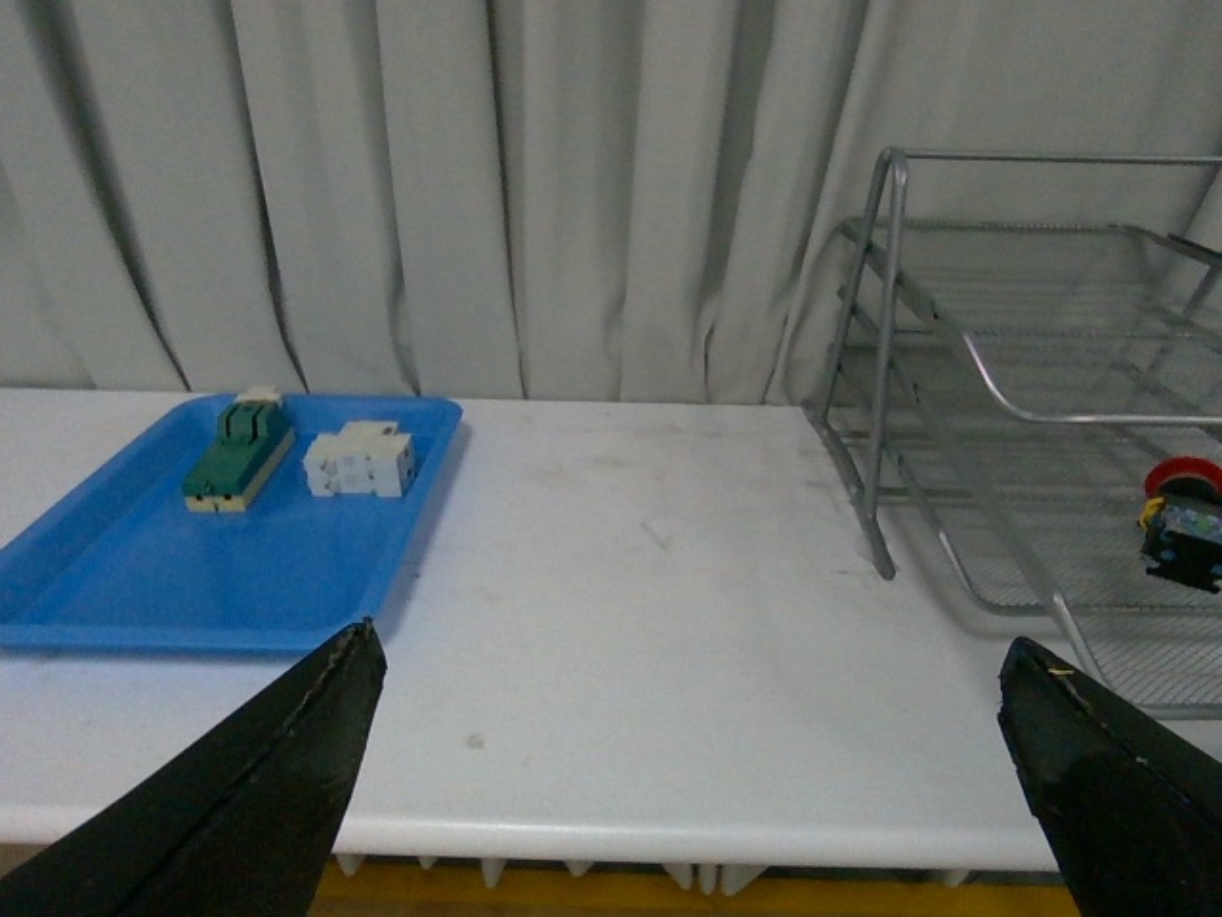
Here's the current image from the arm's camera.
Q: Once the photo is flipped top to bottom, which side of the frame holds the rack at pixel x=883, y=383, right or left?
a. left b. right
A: b.
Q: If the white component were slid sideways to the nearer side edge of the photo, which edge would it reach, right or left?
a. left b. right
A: a.
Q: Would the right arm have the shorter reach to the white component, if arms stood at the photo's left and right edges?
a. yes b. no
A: b.
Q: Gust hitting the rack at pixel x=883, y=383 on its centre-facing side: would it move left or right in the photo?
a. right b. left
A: a.
